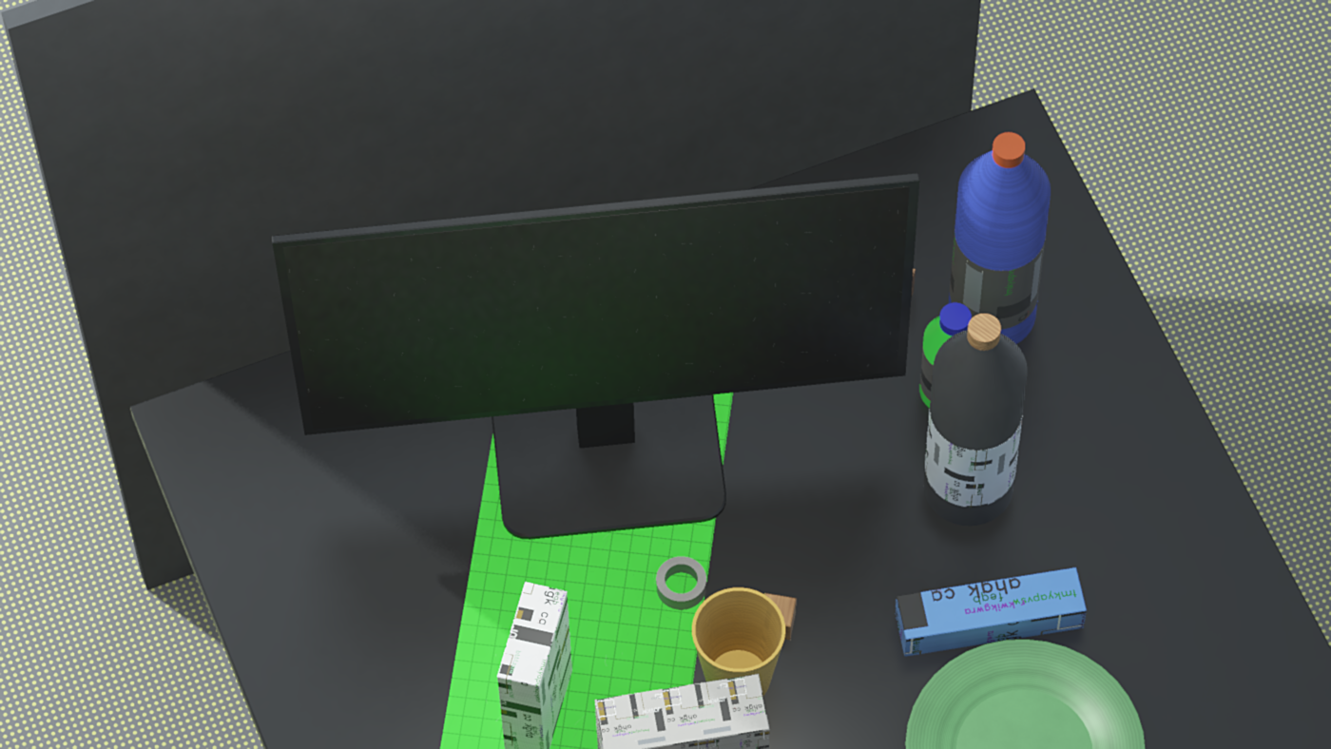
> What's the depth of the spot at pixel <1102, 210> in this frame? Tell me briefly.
Looks like 17.6 feet.
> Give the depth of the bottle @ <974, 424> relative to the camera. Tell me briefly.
Close to 13.8 feet.
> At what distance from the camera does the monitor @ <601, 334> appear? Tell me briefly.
Maybe 13.8 feet.
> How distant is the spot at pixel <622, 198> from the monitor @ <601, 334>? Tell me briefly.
Around 2.0 feet.
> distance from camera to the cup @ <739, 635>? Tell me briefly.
Close to 14.1 feet.
